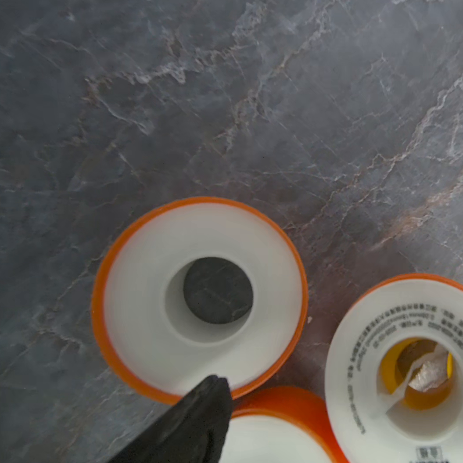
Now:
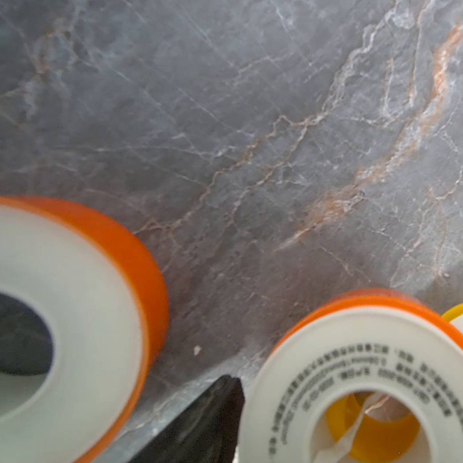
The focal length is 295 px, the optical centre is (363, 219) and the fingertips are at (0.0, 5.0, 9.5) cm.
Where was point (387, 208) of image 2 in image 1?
[449, 225]
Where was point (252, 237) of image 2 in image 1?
[352, 240]
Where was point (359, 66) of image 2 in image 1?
[433, 119]
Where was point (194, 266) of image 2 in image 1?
[313, 257]
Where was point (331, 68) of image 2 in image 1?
[414, 120]
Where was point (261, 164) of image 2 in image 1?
[362, 187]
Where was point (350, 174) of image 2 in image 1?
[423, 198]
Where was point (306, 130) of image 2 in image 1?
[394, 164]
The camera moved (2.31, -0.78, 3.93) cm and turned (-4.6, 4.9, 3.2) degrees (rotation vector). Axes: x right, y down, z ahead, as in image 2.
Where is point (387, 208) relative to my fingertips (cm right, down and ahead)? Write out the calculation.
In image 1: (449, 225)
Lens distortion: small
Without the rotation = (449, 225) rotated by (4.6, -4.9, -3.2) degrees = (422, 197)
Disparity in x = 422 − 387 = 35 px
Pixels from centre = 422 − 363 = 59 px
Depth = (focal length × move right − pixels from centre × move ahead) ÷ disparity = (295 × 2.31 − 59 × 3.93) ÷ 35 = (681.45 − 231.87) ÷ 35 = 449.58 ÷ 35 = 12.8 cm
Right of the camera = (x − centre x) × depth ÷ focal length = (387 − 363) × 12.8 ÷ 295 = 1.0 cm
Down from the camera = (y − centre y) × depth ÷ focal length = (208 − 219) × 12.8 ÷ 295 = -0.5 cm
From the fingertips = (right, down, depth) − fingertips = (1.0, -0.5, 12.8) − (0.0, 5.0, 9.5) = (1.0, -5.5, 3.3) cm
Would the fingertips close on that exact spot? no
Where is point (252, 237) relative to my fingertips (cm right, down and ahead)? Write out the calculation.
In image 1: (352, 240)
Lens distortion: small
Without the rotation = (352, 240) rotated by (4.6, -4.9, -3.2) degrees = (327, 218)
Disparity in x = 327 − 252 = 75 px
Pixels from centre = 327 − 363 = -36 px
Depth = (focal length × move right − pixels from centre × move ahead) ÷ disparity = (295 × 2.31 − (-36) × 3.93) ÷ 75 = (681.45 − (-141.48)) ÷ 75 = 822.93 ÷ 75 = 11.0 cm
Right of the camera = (x − centre x) × depth ÷ focal length = (252 − 363) × 11.0 ÷ 295 = -4.1 cm
Down from the camera = (y − centre y) × depth ÷ focal length = (237 − 219) × 11.0 ÷ 295 = 0.7 cm
From the fingertips = (right, down, depth) − fingertips = (-4.1, 0.7, 11.0) − (0.0, 5.0, 9.5) = (-4.1, -4.3, 1.5) cm
Would the fingertips close on that exact spot? no
